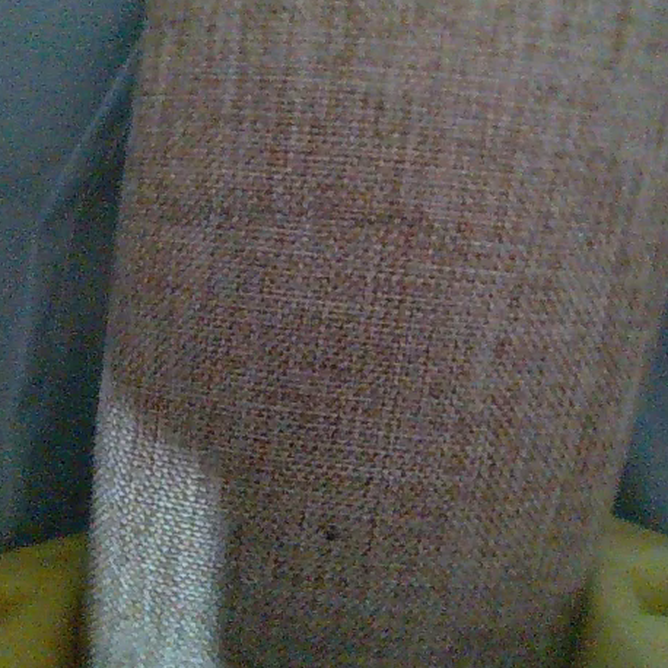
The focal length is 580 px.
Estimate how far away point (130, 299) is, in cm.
6.4
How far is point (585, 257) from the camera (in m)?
0.060
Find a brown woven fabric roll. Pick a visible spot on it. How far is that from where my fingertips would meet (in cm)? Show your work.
Where the fingertips would meet: at (312, 537), depth ≈ 9.4 cm
Brown woven fabric roll: at (401, 309), depth ≈ 5.9 cm
Forward = object depth − fingertip depth = 5.9 − 9.4 = -3.5 cm
Right of the fingertips ≈ 0.9 cm
Down from the fingertips ≈ -3.6 cm
Total distance = √(forward² + right² + down²) = √((-3.5)² + 0.9² + (-3.6)²) = 5.1 cm
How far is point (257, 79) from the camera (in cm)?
5.8
